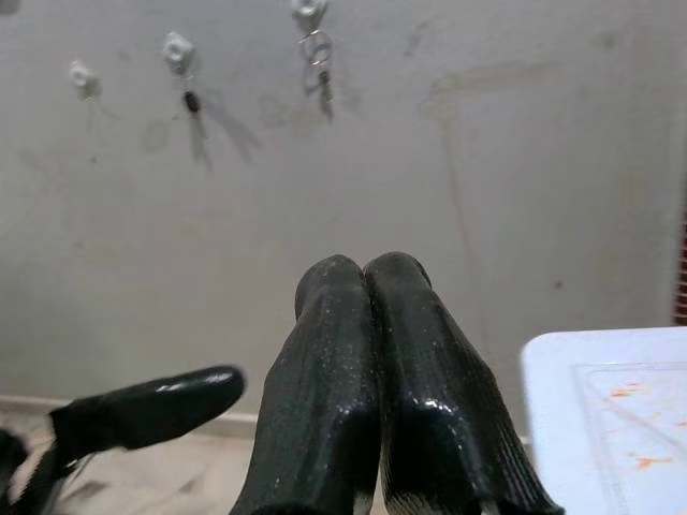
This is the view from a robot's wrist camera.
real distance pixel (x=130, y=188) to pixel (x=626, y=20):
34 in
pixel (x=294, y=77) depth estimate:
26 in
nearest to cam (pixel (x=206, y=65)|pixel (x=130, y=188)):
pixel (x=206, y=65)
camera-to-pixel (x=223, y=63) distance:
27 in
